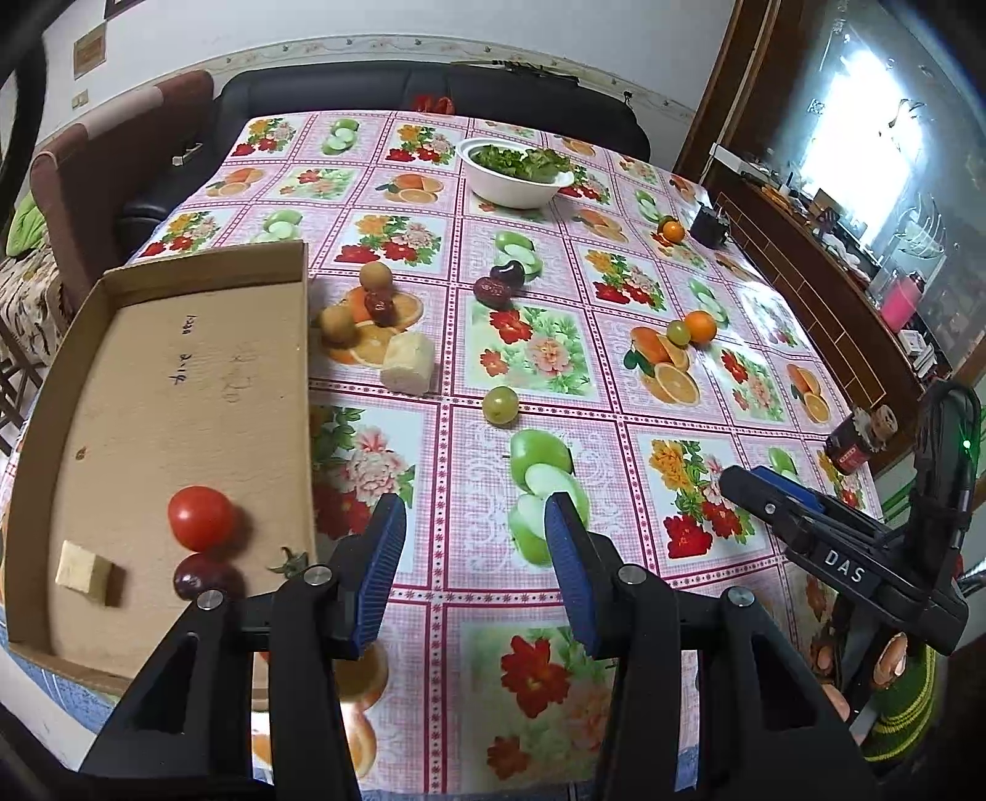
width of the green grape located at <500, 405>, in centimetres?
2.3 cm

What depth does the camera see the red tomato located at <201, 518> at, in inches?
5.3 in

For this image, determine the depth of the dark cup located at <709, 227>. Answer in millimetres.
482 mm

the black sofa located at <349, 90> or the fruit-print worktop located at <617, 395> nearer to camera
the fruit-print worktop

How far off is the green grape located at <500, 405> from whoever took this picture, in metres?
0.228 m

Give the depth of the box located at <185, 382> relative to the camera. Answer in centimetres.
20.0 cm

